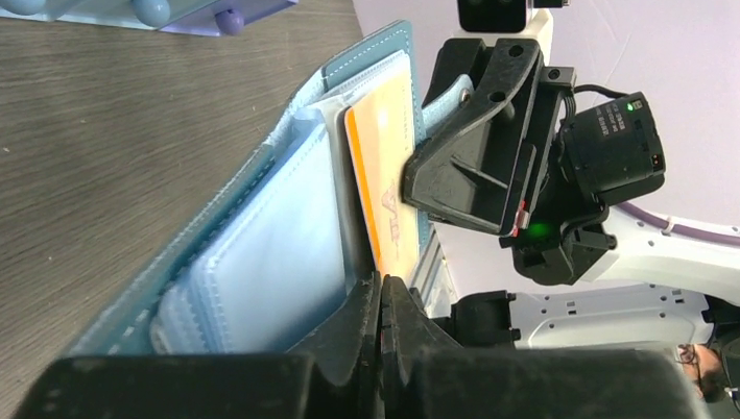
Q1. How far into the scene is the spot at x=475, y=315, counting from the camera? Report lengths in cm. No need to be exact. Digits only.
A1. 52

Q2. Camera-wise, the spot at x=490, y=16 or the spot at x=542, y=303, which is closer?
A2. spot at x=490, y=16

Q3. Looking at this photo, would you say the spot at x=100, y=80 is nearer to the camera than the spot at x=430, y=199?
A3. Nope

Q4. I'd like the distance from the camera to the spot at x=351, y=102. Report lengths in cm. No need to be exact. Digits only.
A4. 13

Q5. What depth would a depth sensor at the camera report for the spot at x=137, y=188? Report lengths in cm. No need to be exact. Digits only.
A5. 27

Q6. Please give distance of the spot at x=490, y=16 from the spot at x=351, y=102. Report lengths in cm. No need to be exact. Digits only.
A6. 18

